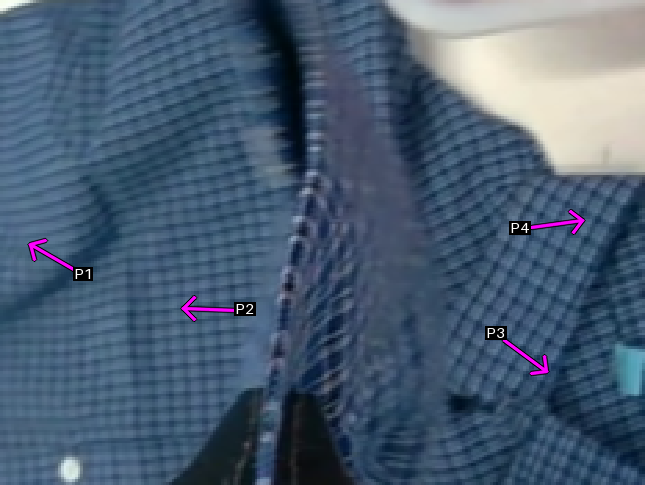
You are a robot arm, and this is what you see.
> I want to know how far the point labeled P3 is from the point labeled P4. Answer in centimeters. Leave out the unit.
6.7
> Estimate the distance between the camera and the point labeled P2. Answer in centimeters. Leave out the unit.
48.9
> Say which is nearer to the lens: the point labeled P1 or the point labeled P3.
point labeled P3
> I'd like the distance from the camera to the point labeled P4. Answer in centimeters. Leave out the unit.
41.1
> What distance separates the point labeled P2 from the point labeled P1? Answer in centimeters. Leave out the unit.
9.6
